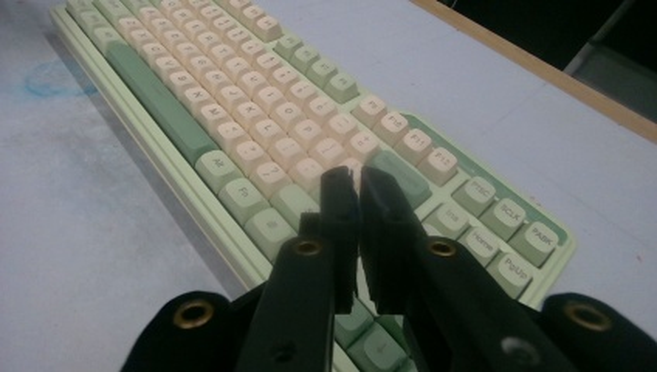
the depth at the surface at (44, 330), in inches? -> 5.6 inches.
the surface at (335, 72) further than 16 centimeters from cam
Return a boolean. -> True
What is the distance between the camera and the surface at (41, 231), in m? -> 0.167 meters.
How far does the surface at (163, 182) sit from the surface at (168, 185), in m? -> 0.004 meters.
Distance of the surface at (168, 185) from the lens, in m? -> 0.196 meters.
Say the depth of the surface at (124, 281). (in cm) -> 15.9 centimeters.
